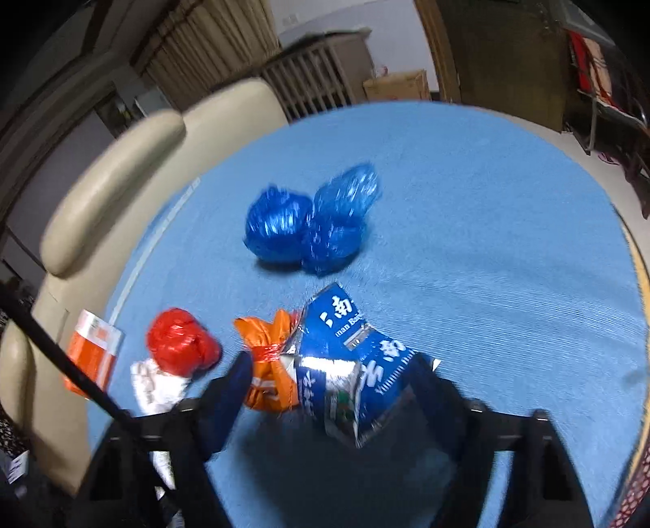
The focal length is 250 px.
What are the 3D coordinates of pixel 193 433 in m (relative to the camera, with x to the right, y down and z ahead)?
(-0.042, 0.046, 0.059)

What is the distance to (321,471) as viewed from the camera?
126 millimetres

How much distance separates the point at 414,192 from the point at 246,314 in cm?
20.3

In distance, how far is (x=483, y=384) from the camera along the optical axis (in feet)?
0.397

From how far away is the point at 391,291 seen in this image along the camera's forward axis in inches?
7.11

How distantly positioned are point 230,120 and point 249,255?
58.8 cm

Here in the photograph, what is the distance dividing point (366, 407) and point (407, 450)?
0.041 meters

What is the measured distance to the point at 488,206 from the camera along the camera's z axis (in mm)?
189

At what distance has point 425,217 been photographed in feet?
0.684

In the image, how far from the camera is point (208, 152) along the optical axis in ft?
1.861

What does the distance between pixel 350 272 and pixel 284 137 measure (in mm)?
435

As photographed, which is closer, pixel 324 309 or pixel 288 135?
pixel 324 309

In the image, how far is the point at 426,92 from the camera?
60.27 inches

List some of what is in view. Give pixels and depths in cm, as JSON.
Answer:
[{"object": "blue foil snack wrapper", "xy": [345, 374], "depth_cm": 12.6}]

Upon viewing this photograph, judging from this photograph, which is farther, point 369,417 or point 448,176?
point 448,176

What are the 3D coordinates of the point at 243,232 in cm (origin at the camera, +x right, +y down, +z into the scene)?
(-11.0, -7.0, 30.3)

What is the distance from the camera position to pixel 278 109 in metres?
0.714

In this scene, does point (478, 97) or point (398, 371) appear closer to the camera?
point (398, 371)
